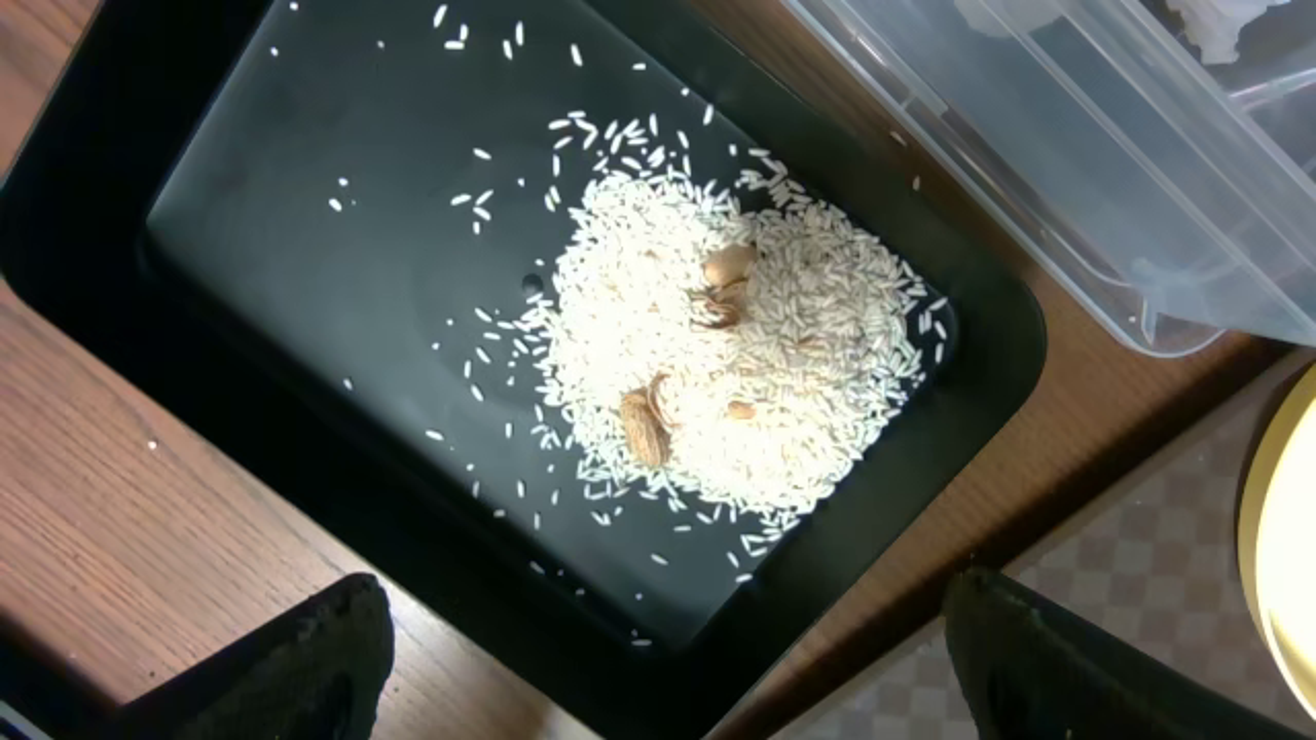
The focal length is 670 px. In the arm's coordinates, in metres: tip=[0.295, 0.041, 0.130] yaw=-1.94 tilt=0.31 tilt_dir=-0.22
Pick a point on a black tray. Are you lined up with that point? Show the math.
Black tray: pixel (321, 116)
Going straight down, the gripper lands at: (678, 410)
Offset right in the picture ~ -0.124 m
Offset up in the picture ~ 0.098 m
Picture right, in the arm's axes = (cos(yaw), sin(yaw)) = (cos(-1.94), sin(-1.94)) = (-0.361, -0.933)
Picture up, in the arm's axes = (-sin(yaw), cos(yaw)) = (0.933, -0.361)
Move = offset right * picture right + offset up * picture up = -0.124 * (-0.361, -0.933) + 0.098 * (0.933, -0.361) = (0.136, 0.080) m
Target = tip + move = (0.295, 0.041) + (0.136, 0.080) = (0.431, 0.121) m
Length of the move = sqrt(0.136**2 + 0.080**2) = 0.158 m
Lined up (within 0.02 m)? 0.158 >= 0.02, so no
